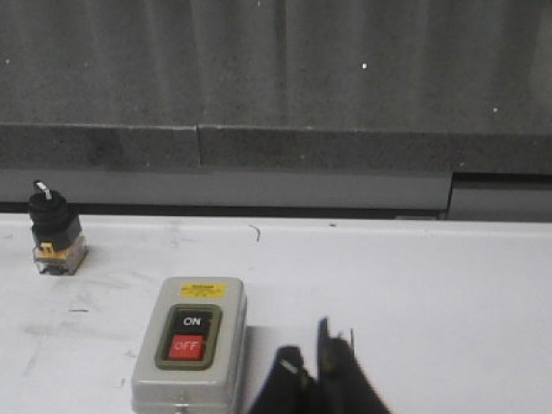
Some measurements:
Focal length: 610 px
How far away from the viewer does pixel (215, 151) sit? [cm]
52.3 centimetres, roughly.
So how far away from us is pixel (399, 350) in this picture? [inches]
Its depth is about 16.6 inches.
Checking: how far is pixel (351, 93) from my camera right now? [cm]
That's 57.1 centimetres.
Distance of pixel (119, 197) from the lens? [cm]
57.0 centimetres from the camera.
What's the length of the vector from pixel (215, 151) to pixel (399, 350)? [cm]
Around 22.6 centimetres.
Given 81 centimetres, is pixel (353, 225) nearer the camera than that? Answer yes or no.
yes
